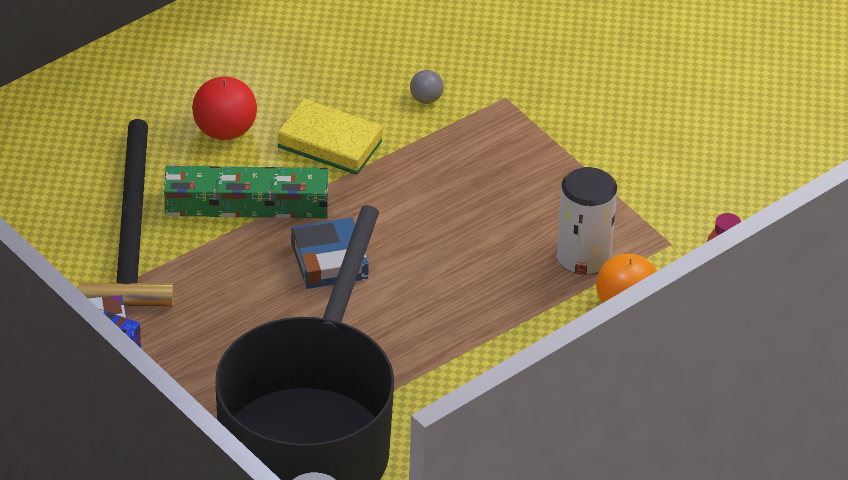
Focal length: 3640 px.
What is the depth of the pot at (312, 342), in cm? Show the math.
Actual size ≈ 16.0 cm
Edge pixels: (233, 342), (375, 342)
Apparent size = 375 − 233 = 142 px
Depth = focal length × actual size / apparent size = 3640 × 16.0 / 142 = 410.1 cm
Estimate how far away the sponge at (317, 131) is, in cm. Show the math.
Actual size ≈ 11.6 cm
Edge pixels: (286, 121), (374, 151)
Apparent size = √((374 − 286)² + (151 − 121)²) = 93 px
Depth = focal length × actual size / apparent size = 3640 × 11.6 / 93 = 454.0 cm
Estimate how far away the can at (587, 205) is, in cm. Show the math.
Actual size ≈ 13.1 cm
Edge pixels: (582, 273), (590, 167)
Apparent size = √((590 − 582)² + (273 − 167)²) = 106 px
Depth = focal length × actual size / apparent size = 3640 × 13.1 / 106 = 449.8 cm
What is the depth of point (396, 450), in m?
4.147
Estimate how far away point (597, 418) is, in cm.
356.7
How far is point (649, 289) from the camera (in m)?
3.506
